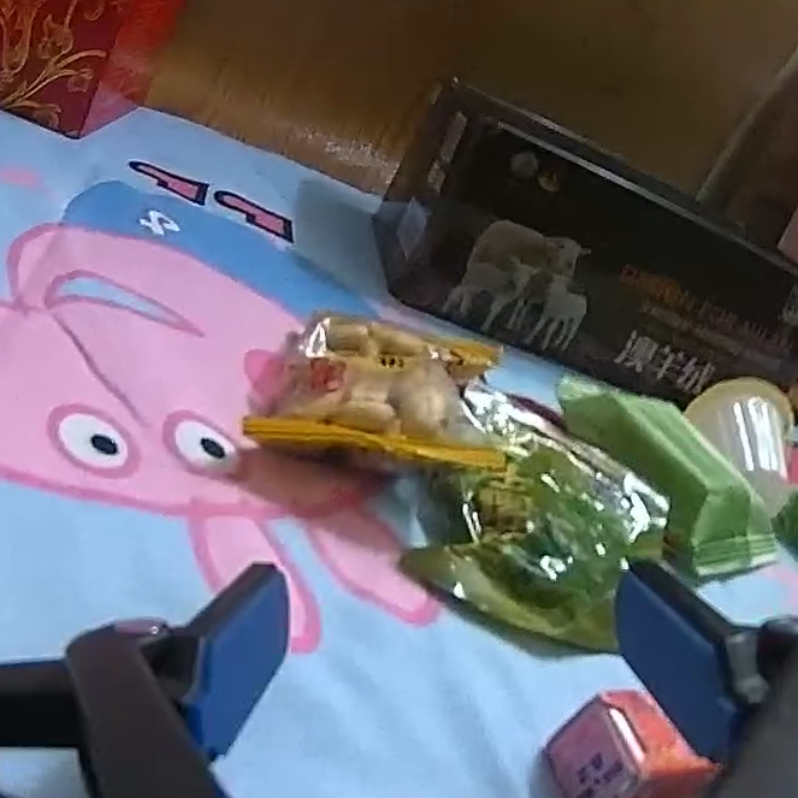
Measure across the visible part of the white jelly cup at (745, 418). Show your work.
Physical size ≈ 4.4 cm
Opposite edges: (717, 384), (790, 471)
Apparent size = √((790 - 717)² + (471 - 384)²) = 114 px
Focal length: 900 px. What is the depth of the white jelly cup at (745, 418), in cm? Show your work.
Distance from the camera = focal length · physical size / apparent size = 900 · 4.4 / 114 = 34.7 cm
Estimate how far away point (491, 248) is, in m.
0.36
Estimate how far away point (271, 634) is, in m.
0.12
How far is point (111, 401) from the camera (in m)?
0.21
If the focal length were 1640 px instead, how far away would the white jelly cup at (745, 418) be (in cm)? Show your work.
Distance from the camera = focal length · physical size / apparent size = 1640 · 4.4 / 114 = 63.3 cm
